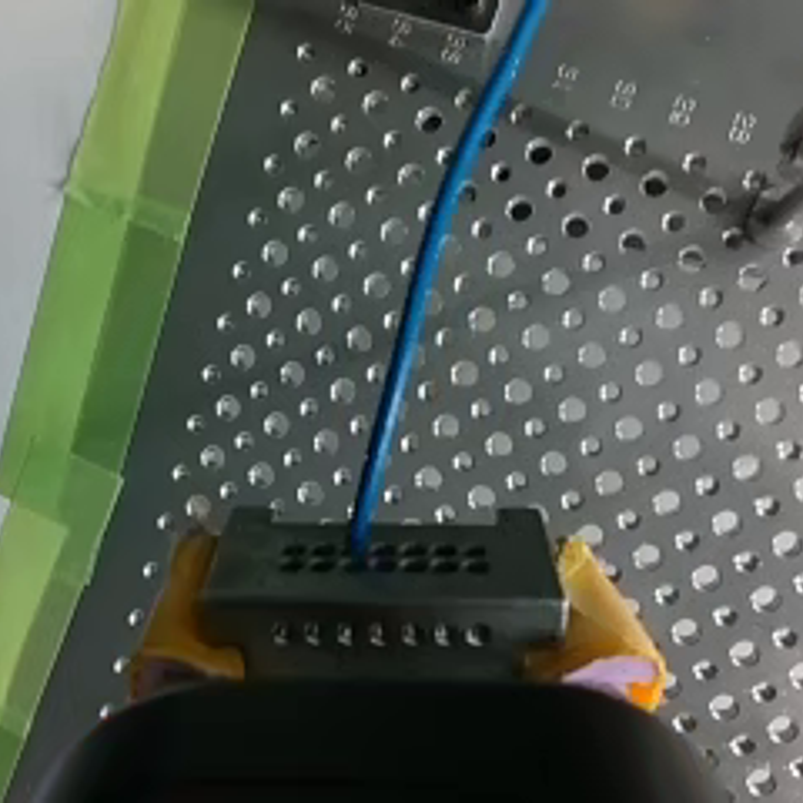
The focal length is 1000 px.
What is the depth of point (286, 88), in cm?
36.2
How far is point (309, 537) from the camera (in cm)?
12.8
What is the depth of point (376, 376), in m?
0.36
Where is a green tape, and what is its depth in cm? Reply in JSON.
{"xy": [165, 78], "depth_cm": 37.1}
